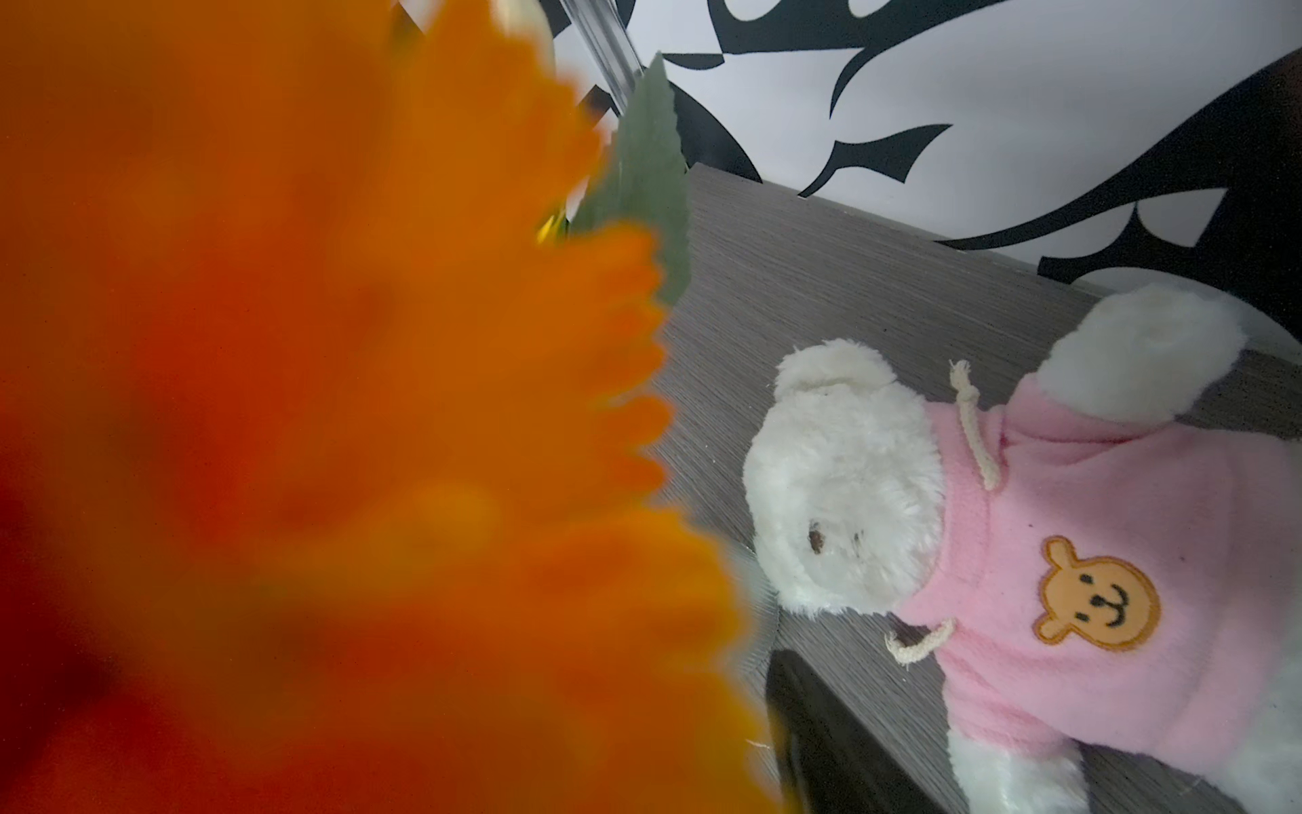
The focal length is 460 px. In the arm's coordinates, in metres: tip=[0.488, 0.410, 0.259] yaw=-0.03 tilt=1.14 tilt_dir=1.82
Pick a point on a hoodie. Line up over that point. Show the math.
Hoodie: at (1128, 492)
Where the gripper would land: (837, 719)
Error right in the image ≈ 0.132 m
Error up in the image ≈ 0.061 m
Image right, in the arm's axes = (cos(yaw), sin(yaw)) = (cos(-0.03), sin(-0.03)) = (1.000, -0.030)
Image up, in the arm's axes = (-sin(yaw), cos(yaw)) = (0.030, 1.000)
Move = error right * image right + error up * image up = 0.132 * (1.000, -0.030) + 0.061 * (0.030, 1.000) = (0.134, 0.057) m
Target = tip + move = (0.488, 0.410) + (0.134, 0.057) = (0.622, 0.467) m
Length of the move = sqrt(0.134^2 + 0.057^2) = 0.146 m
Already lined up (within 0.02 m)? 0.146 >= 0.02, so no
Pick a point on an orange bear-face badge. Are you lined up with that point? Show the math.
Orange bear-face badge: at (1096, 602)
Where the gripper would land: (837, 719)
Error right in the image ≈ 0.112 m
Error up in the image ≈ 0.030 m
Image right, in the arm's axes = (cos(yaw), sin(yaw)) = (cos(-0.03), sin(-0.03)) = (1.000, -0.030)
Image up, in the arm's axes = (-sin(yaw), cos(yaw)) = (0.030, 1.000)
Move = error right * image right + error up * image up = 0.112 * (1.000, -0.030) + 0.030 * (0.030, 1.000) = (0.113, 0.027) m
Target = tip + move = (0.488, 0.410) + (0.113, 0.027) = (0.601, 0.437) m
Length of the move = sqrt(0.113^2 + 0.027^2) = 0.116 m
Lined up (within 0.02 m)? 0.116 >= 0.02, so no
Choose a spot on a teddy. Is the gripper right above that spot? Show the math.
Teddy: at (846, 492)
Where the gripper would land: (837, 719)
Error right in the image ≈ 0.042 m
Error up in the image ≈ 0.077 m
Image right, in the arm's axes = (cos(yaw), sin(yaw)) = (cos(-0.03), sin(-0.03)) = (1.000, -0.030)
Image up, in the arm's axes = (-sin(yaw), cos(yaw)) = (0.030, 1.000)
Move = error right * image right + error up * image up = 0.042 * (1.000, -0.030) + 0.077 * (0.030, 1.000) = (0.044, 0.076) m
Target = tip + move = (0.488, 0.410) + (0.044, 0.076) = (0.532, 0.486) m
Length of the move = sqrt(0.044^2 + 0.076^2) = 0.088 m
Lined up (within 0.02 m)? 0.088 >= 0.02, so no
